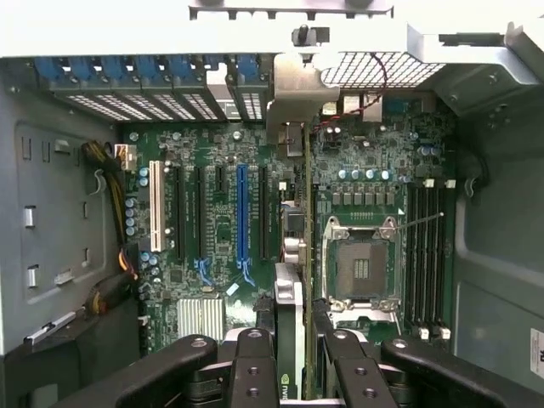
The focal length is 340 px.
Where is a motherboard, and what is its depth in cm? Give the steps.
Position in the image: (219, 200)
Edges: (126, 232), (453, 216)
Apparent size = √((453 - 126)² + (232 - 216)²) = 327 px
True size ≈ 31.7 cm
Depth = focal length × true size / apparent size = 340 × 31.7 / 327 = 33.0 cm
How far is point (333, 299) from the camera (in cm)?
32.6
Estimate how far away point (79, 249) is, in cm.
26.3
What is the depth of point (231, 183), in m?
0.324
